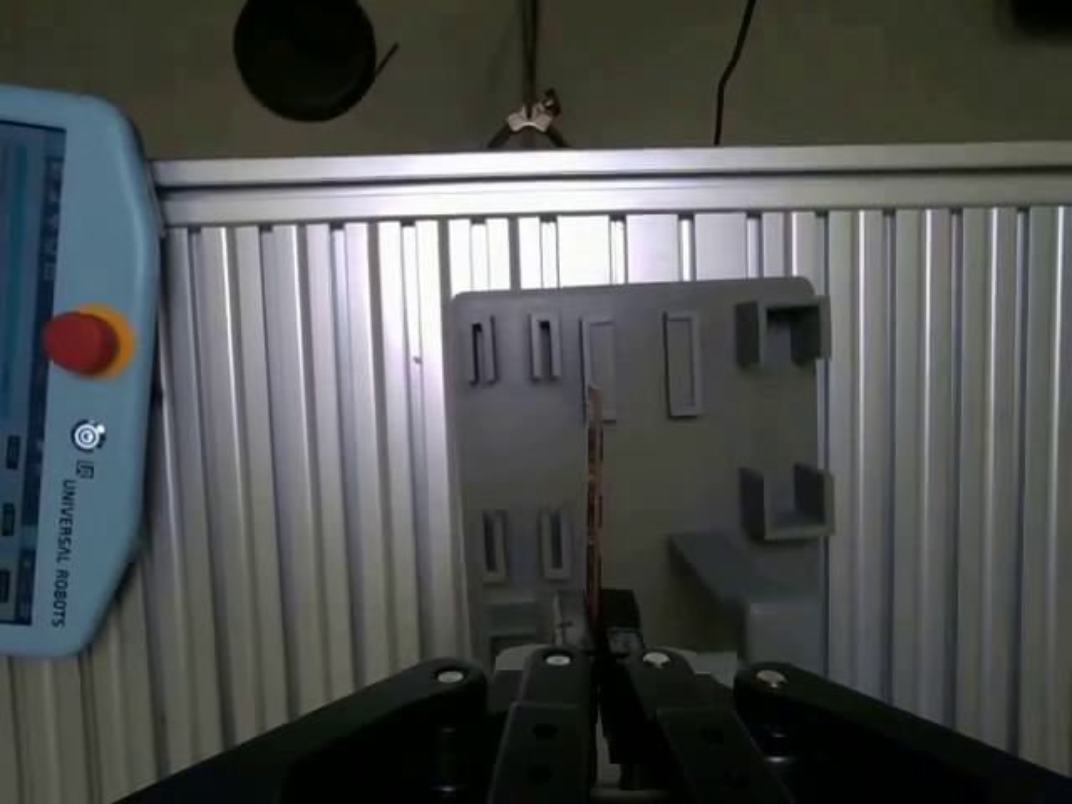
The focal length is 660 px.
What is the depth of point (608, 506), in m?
0.377
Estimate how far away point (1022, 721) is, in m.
0.402
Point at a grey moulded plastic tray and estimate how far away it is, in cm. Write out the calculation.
Location: (716, 493)
Edge pixels: (460, 480), (825, 472)
Size in pixels = √((825 − 460)² + (480 − 472)²) = 365 px
True size ≈ 19.9 cm
Distance from the camera = focal length × true size / size in pixels = 660 × 19.9 / 365 = 36.0 cm
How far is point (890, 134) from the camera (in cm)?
117.1
